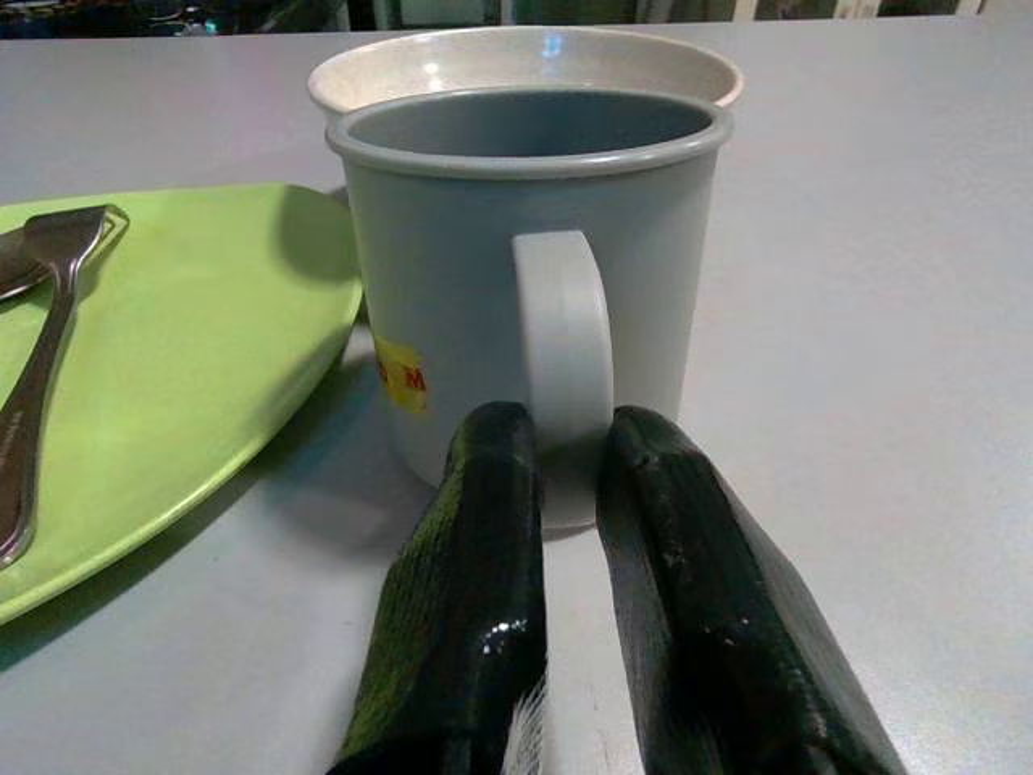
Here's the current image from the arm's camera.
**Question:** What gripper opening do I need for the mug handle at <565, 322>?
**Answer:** about 1.2 cm

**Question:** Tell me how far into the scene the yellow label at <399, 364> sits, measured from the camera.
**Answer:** about 15.0 cm

